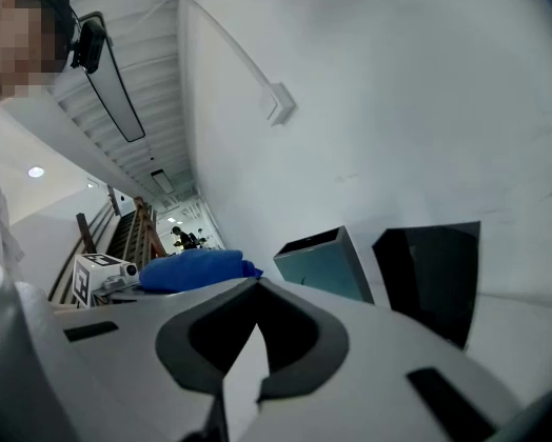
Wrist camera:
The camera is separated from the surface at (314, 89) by 28.4 centimetres.
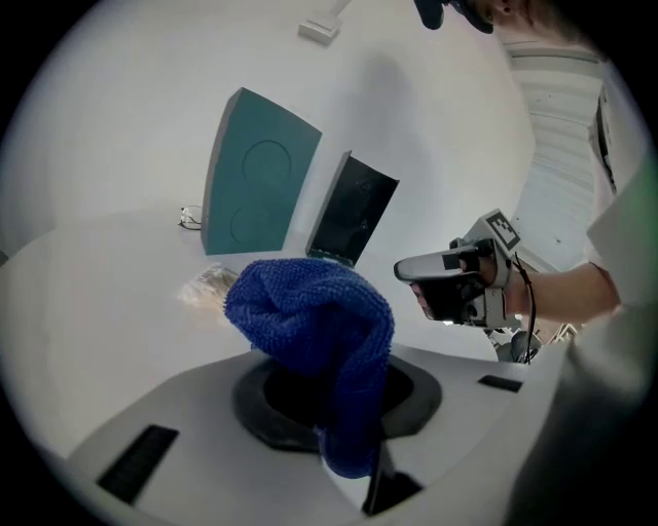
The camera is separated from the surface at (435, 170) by 48.0 centimetres.
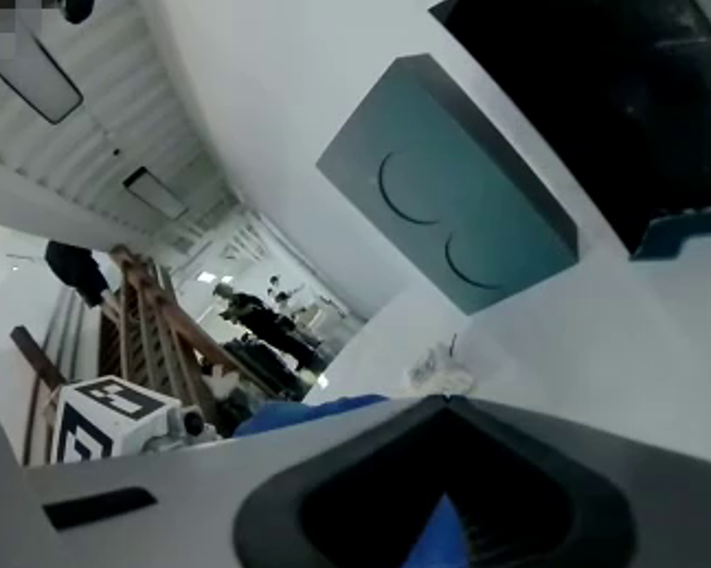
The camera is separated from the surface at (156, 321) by 270.2 centimetres.
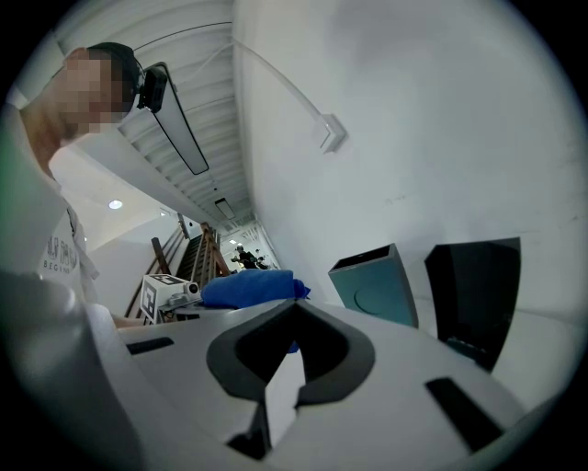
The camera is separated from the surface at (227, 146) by 160.9 centimetres.
